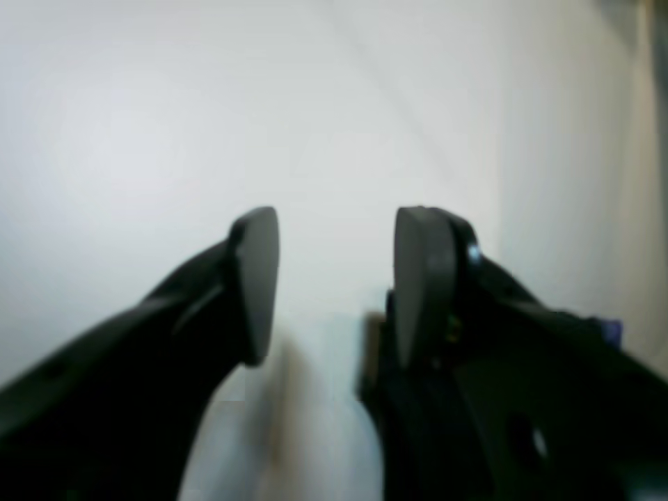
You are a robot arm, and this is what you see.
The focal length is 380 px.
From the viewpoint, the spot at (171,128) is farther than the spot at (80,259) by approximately 2.4 cm.
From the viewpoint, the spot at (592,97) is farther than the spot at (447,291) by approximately 32.2 cm.
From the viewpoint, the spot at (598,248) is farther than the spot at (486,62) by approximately 6.2 cm.
